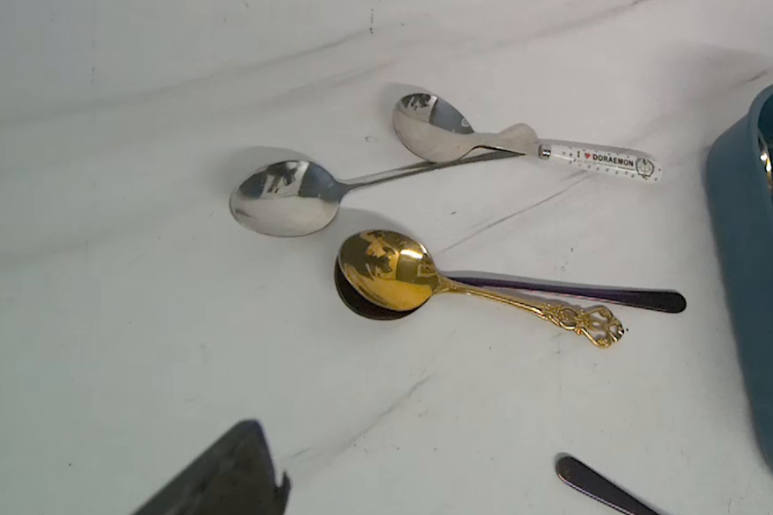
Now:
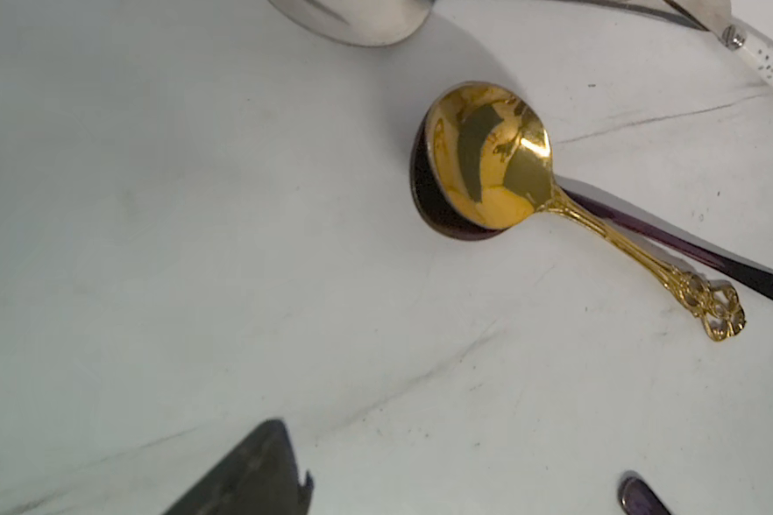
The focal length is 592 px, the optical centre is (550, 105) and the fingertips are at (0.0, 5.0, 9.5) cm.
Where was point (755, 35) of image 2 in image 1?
[560, 144]
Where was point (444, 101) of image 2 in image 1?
[343, 247]
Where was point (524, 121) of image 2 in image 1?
[398, 242]
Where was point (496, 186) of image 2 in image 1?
[394, 283]
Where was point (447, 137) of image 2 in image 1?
[353, 267]
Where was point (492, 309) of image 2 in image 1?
[422, 362]
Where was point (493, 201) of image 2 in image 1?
[397, 292]
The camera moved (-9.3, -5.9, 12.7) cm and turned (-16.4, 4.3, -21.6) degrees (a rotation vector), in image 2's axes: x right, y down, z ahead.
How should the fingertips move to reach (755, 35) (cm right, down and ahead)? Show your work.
Match in image 1: (560, 144)
Lens distortion: small
Without the rotation = (560, 144) rotated by (16.4, -4.3, 21.6) degrees = (533, -31)
Shift in x = 533 - 755 = -222 px
Pixels from centre = 533 - 550 = -17 px
Depth = (focal length * move right - pixels from centre * move ahead) / shift = (592 * (-9.3) - (-17) * 12.7) / (-222) = (-5505.6 - (-215.9)) / (-222) = -5289.7 / (-222) = 23.8 cm
Right of the camera ~ 8.2 cm
Down from the camera ~ -2.6 cm
Offset = (right, down, depth) - fingertips = (8.2, -2.6, 23.8) - (0.0, 5.0, 9.5) = (8.2, -7.6, 14.3) cm
If I closed now, would that point be between the fingertips? no
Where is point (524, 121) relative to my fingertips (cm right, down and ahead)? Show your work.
Match in image 1: (398, 242)
Lens distortion: small
Without the rotation = (398, 242) rotated by (16.4, -4.3, 21.6) degrees = (343, 1)
Shift in x = 343 - 524 = -181 px
Pixels from centre = 343 - 550 = -207 px
Depth = (focal length * move right - pixels from centre * move ahead) / shift = (592 * (-9.3) - (-207) * 12.7) / (-181) = (-5505.6 - (-2628.9)) / (-181) = -2876.7 / (-181) = 15.9 cm
Right of the camera = (x - centre x) * depth / focal length = (524 - 550) * 15.9 / 592 = -0.7 cm
Down from the camera = (y - centre y) * depth / focal length = (121 - 105) * 15.9 / 592 = 0.4 cm
Offset = (right, down, depth) - fingertips = (-0.7, 0.4, 15.9) - (0.0, 5.0, 9.5) = (-0.7, -4.6, 6.4) cm
If I closed now, would that point be between the fingertips? no
